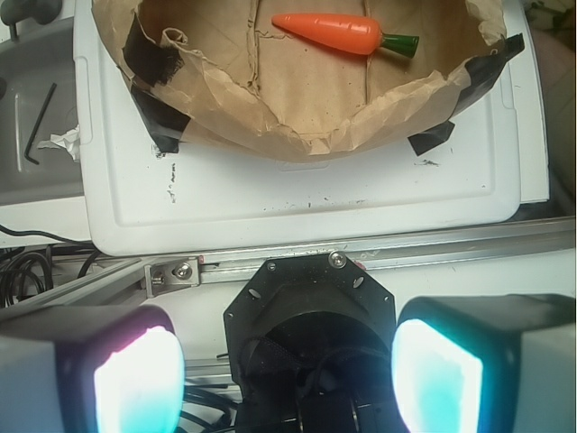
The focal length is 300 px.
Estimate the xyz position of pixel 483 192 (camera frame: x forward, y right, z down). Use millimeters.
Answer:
(267, 196, -26)

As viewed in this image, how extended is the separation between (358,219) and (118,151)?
236 millimetres

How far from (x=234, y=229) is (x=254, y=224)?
19mm

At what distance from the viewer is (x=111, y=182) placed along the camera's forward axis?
28.0 centimetres

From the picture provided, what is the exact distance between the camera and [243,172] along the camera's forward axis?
0.906 ft

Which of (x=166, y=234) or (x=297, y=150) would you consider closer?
(x=297, y=150)

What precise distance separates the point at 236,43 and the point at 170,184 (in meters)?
0.141

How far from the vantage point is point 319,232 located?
0.274m

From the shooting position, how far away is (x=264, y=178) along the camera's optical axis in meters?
0.276

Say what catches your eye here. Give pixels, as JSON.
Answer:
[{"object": "carrot", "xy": [338, 33]}]

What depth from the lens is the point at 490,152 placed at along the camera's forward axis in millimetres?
266

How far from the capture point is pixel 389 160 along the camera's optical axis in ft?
0.888

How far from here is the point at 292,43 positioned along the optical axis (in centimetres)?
26.4

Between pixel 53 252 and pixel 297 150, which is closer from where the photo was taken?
pixel 297 150

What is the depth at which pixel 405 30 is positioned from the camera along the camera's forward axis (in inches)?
9.89

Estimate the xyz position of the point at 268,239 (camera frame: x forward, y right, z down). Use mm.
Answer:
(277, -5, 17)

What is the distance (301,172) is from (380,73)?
11.3 centimetres
